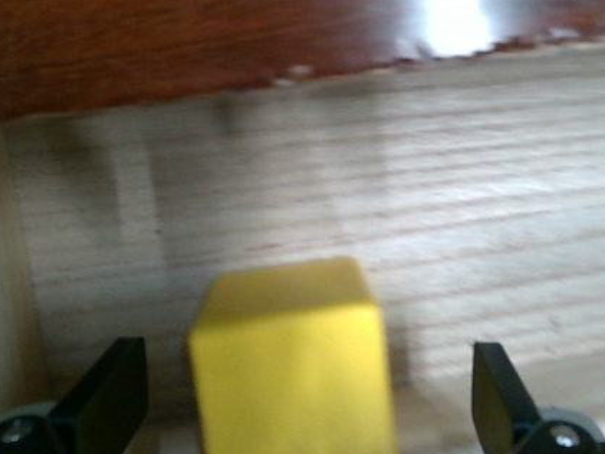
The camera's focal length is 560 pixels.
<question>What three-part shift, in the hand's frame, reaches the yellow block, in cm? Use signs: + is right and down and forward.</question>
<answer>-0.6, -1.3, -1.7</answer>
